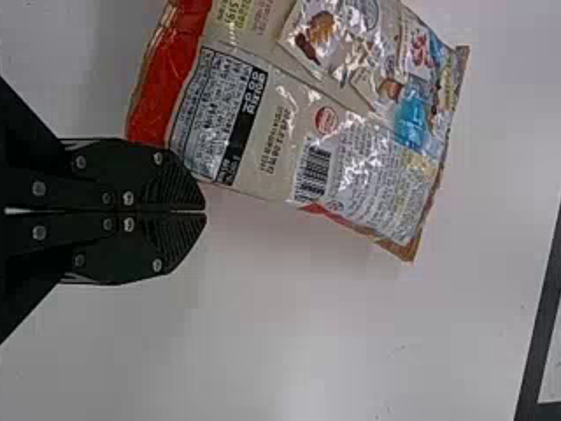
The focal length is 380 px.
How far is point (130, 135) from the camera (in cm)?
18.7
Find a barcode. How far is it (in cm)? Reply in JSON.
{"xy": [312, 172], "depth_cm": 21.0}
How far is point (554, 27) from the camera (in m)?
0.42
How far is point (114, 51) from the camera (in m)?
0.20
